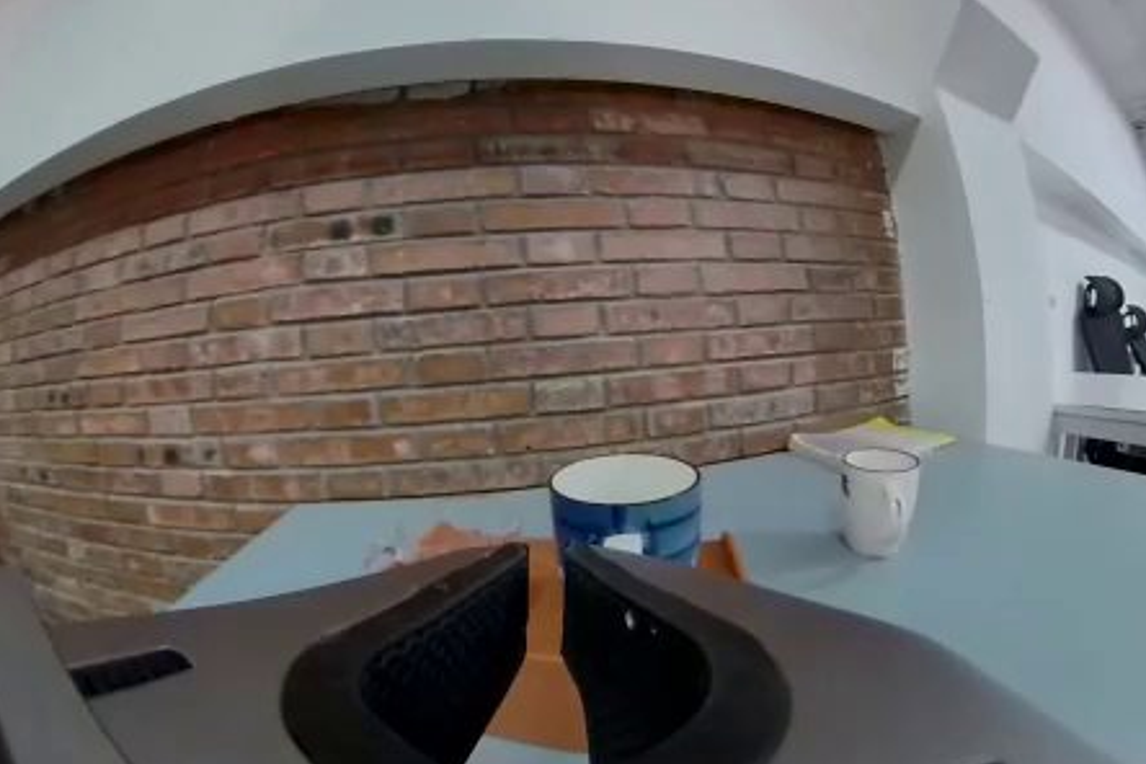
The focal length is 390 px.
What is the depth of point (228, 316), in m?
0.557
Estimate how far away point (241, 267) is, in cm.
55.7
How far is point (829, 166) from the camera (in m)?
0.658
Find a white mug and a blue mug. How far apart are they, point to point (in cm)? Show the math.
White mug: pixel (878, 483), depth ≈ 28.4 cm
Blue mug: pixel (625, 486), depth ≈ 19.5 cm
Difference in the image plane ≈ 26.9 cm
Depth difference = 28.4 − 19.5 = 8.9 cm
Distance = √(difference in the image plane² + depth difference²) = √(26.9² + 8.9²) = 28.3 cm
